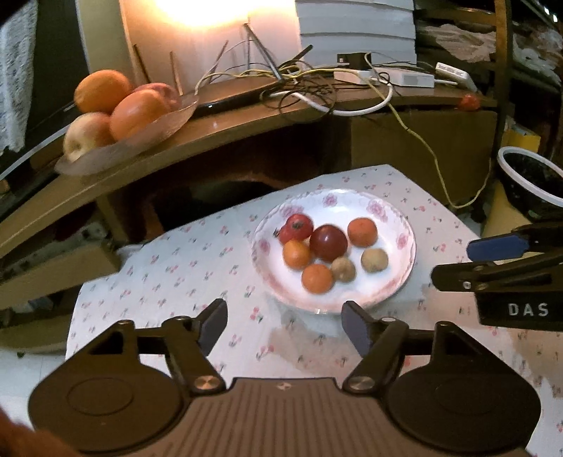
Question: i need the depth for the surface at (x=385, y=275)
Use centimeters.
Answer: Roughly 25.8 centimeters.

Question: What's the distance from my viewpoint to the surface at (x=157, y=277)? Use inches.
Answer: It's about 12.6 inches away.

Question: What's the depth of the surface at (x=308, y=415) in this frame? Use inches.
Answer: Approximately 1.9 inches.

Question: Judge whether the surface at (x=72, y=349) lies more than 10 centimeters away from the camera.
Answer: Yes

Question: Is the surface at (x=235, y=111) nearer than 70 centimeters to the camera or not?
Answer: Yes

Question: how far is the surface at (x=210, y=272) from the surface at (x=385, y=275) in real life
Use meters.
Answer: Roughly 0.203 meters.

